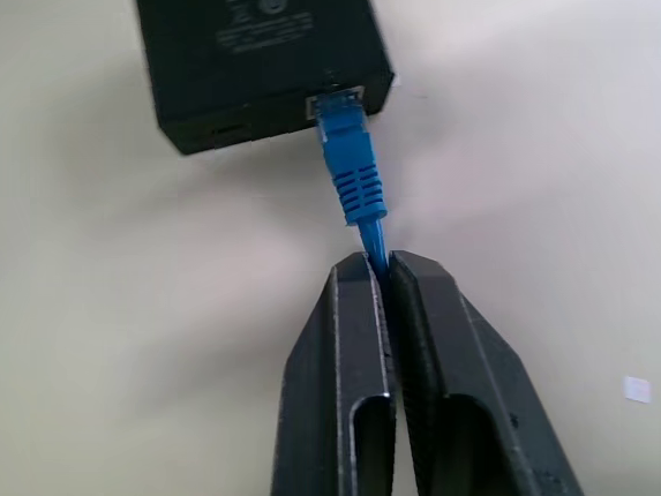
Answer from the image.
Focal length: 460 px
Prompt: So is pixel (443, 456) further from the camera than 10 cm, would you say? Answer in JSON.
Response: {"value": false}

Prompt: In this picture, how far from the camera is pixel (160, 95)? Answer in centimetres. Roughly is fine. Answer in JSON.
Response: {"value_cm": 9}

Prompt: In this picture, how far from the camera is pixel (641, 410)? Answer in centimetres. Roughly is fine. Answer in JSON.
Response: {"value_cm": 10}

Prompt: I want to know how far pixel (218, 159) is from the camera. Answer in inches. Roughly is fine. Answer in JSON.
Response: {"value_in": 4}

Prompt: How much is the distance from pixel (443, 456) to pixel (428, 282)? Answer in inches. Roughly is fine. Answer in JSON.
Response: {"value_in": 1}

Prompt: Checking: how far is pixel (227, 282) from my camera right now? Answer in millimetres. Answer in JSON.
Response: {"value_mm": 105}

